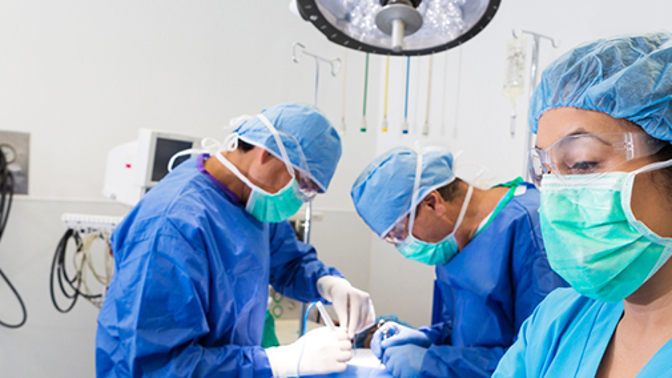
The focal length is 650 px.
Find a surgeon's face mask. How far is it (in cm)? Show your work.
Pixel: (604, 222)
Edge pixels: (591, 137), (615, 300)
Apparent size = √((615 - 591)² + (300 - 137)²) = 165 px
Real size ≈ 14.1 cm
Depth = focal length × real size / apparent size = 650 × 14.1 / 165 = 55.5 cm
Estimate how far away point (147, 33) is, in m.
1.713
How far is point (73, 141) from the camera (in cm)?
160.8
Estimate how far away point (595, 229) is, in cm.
56.2
